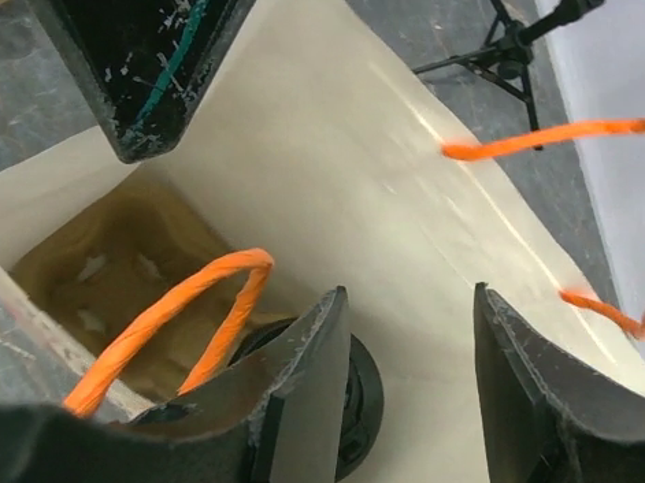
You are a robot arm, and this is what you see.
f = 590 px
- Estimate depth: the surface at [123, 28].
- 11.2 cm
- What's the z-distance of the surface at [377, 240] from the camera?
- 26.1 cm
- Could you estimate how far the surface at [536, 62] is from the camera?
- 61.0 cm
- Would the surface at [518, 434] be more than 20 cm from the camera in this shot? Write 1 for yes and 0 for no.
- 0
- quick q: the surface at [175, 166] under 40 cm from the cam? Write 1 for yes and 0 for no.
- 1
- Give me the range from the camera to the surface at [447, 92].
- 54.6 cm
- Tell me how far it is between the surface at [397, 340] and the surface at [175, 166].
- 14.3 cm
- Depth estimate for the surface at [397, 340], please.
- 31.6 cm
